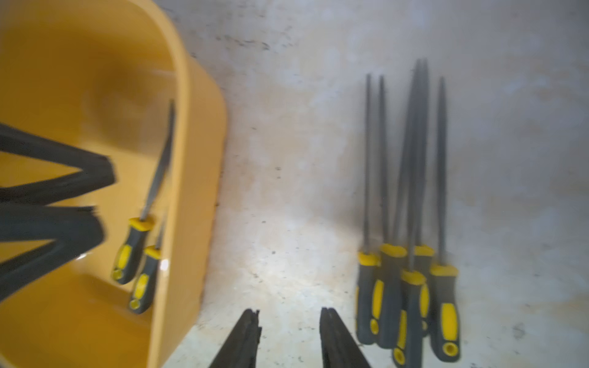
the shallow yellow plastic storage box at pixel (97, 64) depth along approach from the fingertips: 13.0 centimetres
